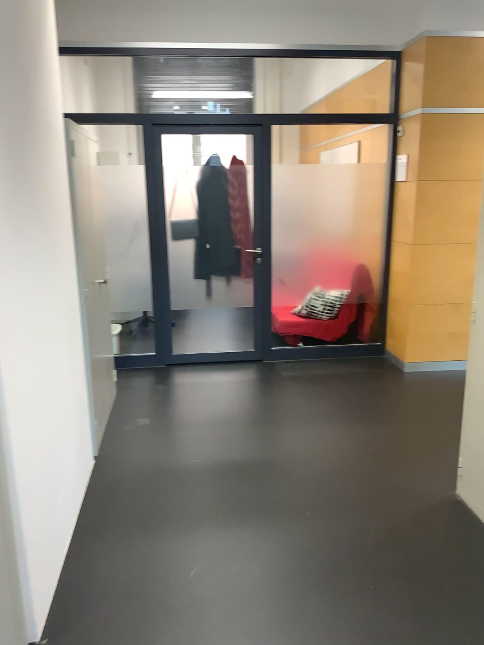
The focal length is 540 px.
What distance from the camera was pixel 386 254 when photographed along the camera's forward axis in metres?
4.63

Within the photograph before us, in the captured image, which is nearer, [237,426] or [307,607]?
[307,607]

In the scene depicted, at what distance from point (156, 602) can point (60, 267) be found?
1.44 m

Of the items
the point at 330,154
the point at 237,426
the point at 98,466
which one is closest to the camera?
the point at 98,466

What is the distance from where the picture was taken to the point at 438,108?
4.15 meters

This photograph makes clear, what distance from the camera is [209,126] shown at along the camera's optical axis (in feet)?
14.1

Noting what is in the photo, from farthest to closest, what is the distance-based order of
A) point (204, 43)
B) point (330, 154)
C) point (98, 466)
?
point (330, 154)
point (204, 43)
point (98, 466)

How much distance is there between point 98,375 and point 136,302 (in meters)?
1.55

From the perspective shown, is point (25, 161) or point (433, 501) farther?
point (433, 501)

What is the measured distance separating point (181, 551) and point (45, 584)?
1.87 feet

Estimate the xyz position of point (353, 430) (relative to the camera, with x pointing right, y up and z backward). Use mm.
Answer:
(725, -748, -3471)

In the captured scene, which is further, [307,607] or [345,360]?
[345,360]

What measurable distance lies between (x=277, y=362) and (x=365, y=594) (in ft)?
9.40

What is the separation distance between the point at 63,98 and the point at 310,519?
11.4ft

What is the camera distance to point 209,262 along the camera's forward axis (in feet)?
15.6

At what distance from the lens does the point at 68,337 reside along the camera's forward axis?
2451 mm

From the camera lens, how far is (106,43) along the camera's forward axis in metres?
4.38

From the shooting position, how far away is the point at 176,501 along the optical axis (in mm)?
2695

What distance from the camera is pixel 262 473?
2.96 m

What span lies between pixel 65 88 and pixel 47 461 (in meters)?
3.13

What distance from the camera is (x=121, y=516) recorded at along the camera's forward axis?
257 cm

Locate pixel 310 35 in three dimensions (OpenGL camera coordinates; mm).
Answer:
(542, 2196, -4199)

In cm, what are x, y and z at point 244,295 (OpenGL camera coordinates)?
(3, 19, -486)
